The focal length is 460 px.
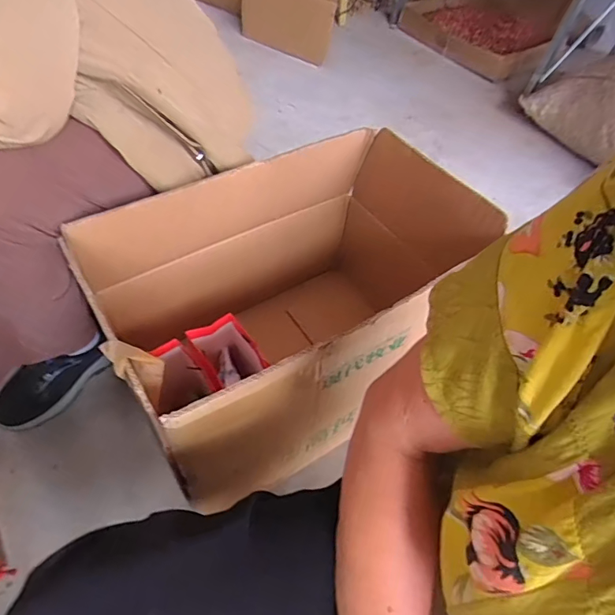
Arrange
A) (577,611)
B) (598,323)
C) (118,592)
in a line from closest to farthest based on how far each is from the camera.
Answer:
(598,323), (577,611), (118,592)

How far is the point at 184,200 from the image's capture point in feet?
2.29

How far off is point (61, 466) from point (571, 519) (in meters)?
0.84

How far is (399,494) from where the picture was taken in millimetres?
349

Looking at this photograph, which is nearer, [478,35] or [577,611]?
[577,611]

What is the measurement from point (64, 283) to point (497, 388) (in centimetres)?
63.1

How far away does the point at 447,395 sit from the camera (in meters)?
0.28

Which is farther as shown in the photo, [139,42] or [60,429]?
[60,429]

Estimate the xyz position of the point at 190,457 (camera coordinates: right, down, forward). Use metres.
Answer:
(-0.137, 0.174, 0.531)

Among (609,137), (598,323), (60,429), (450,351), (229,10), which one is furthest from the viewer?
(229,10)

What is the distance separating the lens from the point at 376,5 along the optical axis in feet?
6.50

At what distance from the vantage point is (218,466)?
60.2cm

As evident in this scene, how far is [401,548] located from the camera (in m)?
0.34

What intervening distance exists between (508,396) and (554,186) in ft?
4.47

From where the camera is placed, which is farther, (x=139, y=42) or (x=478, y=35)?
(x=478, y=35)

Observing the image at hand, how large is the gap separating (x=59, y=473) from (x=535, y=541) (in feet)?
2.69

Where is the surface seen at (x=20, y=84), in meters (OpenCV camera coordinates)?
(-0.330, -0.256, 0.503)

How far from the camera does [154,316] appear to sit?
0.88 metres

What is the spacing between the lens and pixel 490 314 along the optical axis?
0.24 meters

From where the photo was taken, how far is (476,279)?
0.25 meters

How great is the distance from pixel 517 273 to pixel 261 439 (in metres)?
0.48

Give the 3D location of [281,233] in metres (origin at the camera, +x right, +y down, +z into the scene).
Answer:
(-0.054, -0.153, 0.935)

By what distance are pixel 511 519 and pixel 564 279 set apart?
0.14 meters
